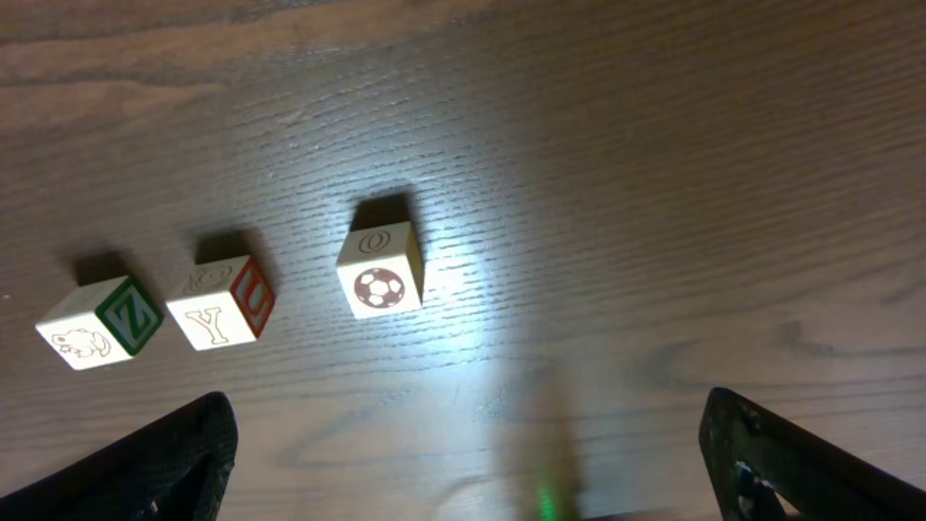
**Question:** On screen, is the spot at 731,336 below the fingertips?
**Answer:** no

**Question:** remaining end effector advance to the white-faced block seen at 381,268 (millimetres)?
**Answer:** about 102 mm

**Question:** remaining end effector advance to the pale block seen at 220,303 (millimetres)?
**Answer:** about 102 mm

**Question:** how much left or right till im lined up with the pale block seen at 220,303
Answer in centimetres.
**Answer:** left 10.3 cm

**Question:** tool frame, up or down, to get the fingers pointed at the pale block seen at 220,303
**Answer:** down

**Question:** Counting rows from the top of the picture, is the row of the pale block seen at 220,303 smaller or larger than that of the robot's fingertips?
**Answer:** smaller

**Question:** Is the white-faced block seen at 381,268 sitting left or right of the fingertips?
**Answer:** left

